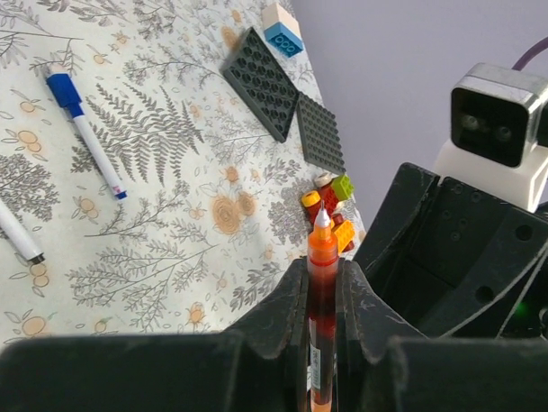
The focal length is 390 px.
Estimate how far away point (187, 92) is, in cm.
43.0
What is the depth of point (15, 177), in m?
0.26
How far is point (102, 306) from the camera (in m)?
0.29
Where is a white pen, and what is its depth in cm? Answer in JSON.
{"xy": [59, 80], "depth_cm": 29.4}
